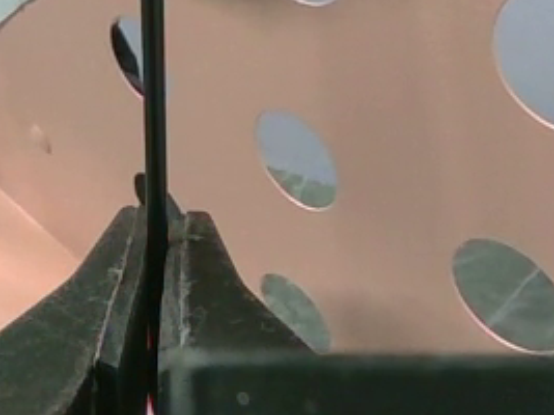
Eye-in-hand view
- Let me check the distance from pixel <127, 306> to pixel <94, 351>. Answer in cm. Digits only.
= 1.4
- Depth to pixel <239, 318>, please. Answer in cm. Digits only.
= 9.6
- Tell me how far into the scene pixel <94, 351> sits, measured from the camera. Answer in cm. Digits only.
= 8.7
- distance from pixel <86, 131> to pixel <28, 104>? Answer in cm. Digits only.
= 3.0
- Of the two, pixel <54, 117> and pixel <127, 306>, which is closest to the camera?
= pixel <127, 306>
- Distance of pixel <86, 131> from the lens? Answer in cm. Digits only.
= 24.7
